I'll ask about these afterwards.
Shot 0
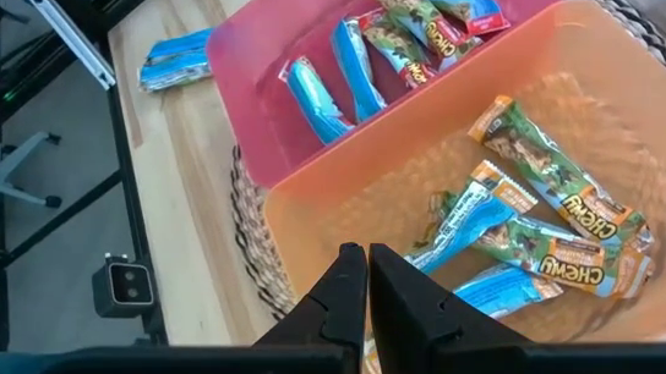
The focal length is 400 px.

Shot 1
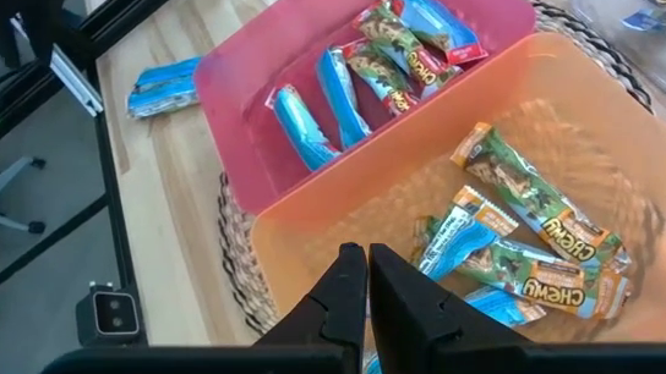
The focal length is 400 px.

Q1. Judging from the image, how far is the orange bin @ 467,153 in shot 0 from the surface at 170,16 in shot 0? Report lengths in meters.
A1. 0.454 m

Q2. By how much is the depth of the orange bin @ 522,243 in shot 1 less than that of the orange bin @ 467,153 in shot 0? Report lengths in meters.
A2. 0.048 m

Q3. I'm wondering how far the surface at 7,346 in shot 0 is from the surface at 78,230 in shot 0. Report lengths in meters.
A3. 0.606 m

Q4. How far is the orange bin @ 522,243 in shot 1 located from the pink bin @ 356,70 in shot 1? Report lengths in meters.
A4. 0.206 m

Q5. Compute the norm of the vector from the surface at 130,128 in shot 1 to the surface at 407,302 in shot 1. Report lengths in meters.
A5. 0.534 m

